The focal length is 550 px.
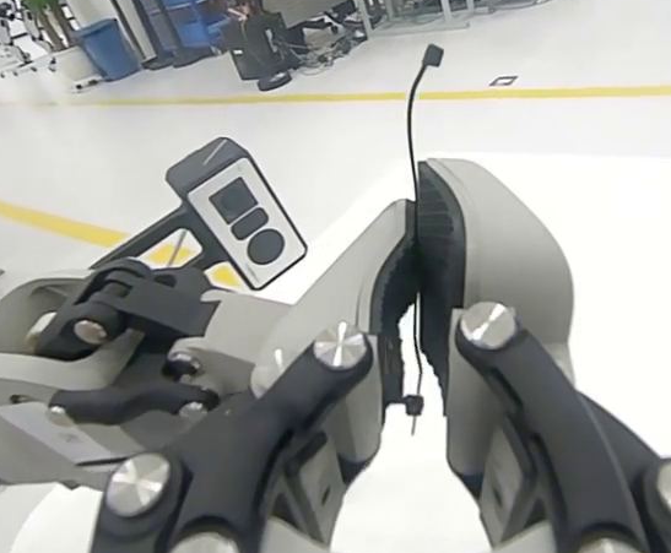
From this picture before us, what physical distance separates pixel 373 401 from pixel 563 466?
0.102 feet

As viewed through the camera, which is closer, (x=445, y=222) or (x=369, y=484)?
(x=445, y=222)

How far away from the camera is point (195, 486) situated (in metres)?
0.07

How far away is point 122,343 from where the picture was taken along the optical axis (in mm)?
173

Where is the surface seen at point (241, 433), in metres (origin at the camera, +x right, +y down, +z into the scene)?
(-0.012, 0.020, 0.081)

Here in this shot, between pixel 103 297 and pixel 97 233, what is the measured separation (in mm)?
2648

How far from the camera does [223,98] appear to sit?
3841 millimetres

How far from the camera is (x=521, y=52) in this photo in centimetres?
282.4

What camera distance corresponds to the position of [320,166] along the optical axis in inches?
96.95

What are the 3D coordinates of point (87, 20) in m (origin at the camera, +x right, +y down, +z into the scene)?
(-2.169, -2.322, 4.921)

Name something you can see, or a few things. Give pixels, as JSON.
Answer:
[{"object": "zip tie", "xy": [432, 58]}]

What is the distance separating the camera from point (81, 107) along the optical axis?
4.76m

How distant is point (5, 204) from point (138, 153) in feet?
2.44

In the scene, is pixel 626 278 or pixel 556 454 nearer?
pixel 556 454

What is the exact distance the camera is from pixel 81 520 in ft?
1.51

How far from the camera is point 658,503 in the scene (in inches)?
2.60

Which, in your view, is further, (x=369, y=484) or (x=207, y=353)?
(x=369, y=484)

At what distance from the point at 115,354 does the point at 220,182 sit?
0.10 metres
